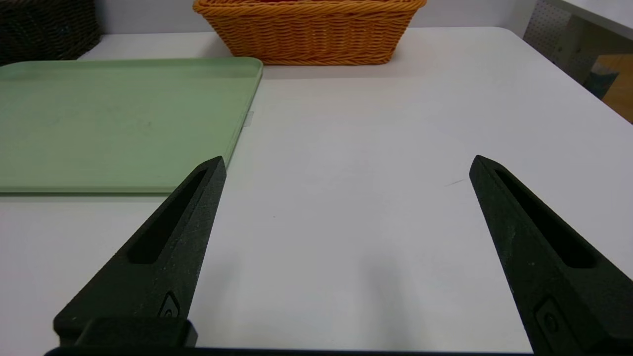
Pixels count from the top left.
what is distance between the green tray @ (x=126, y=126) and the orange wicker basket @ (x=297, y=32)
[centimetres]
23.3 centimeters
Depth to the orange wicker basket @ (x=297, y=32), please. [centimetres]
41.1 centimeters
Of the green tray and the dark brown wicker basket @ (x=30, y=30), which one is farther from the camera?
the dark brown wicker basket
